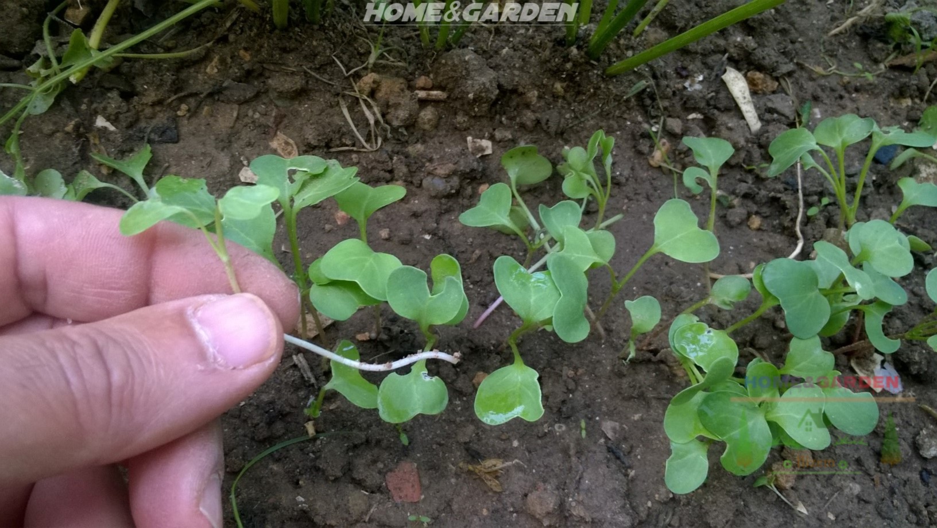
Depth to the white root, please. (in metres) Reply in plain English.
I'd say 0.131 meters.
